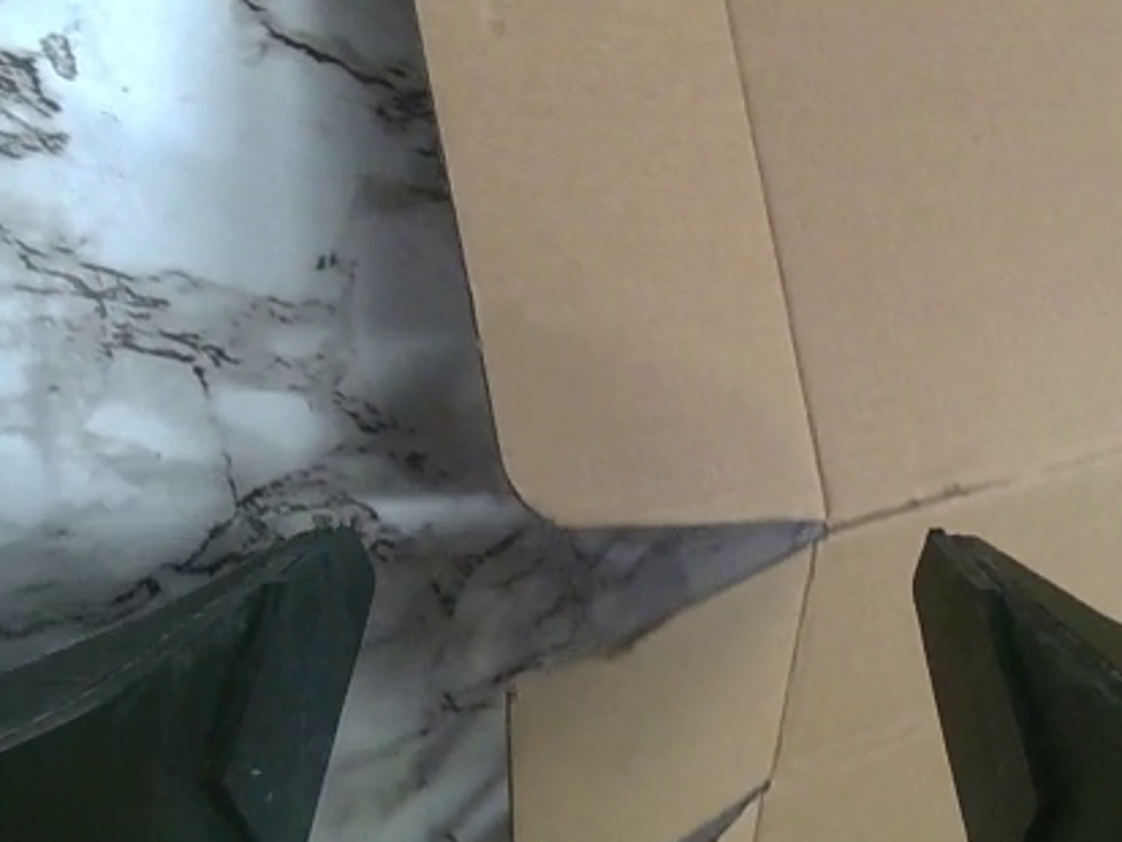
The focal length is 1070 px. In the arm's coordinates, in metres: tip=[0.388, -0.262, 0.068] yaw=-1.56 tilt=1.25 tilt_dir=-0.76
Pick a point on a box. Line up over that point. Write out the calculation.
Box: at (1011, 153)
Where the gripper would land: (354, 525)
Gap right in the image ≈ 0.077 m
Gap up in the image ≈ 0.062 m
Image right, in the arm's axes = (cos(yaw), sin(yaw)) = (cos(-1.56), sin(-1.56)) = (0.011, -1.000)
Image up, in the arm's axes = (-sin(yaw), cos(yaw)) = (1.000, 0.011)
Move = gap right × image right + gap up × image up = 0.077 × (0.011, -1.000) + 0.062 × (1.000, 0.011) = (0.063, -0.076) m
Target = tip + move = (0.388, -0.262) + (0.063, -0.076) = (0.451, -0.338) m
Distance to move = √(0.063² + (-0.076)²) = 0.099 m
Lined up already (within 0.02 m)? 0.099 ≥ 0.02, so no
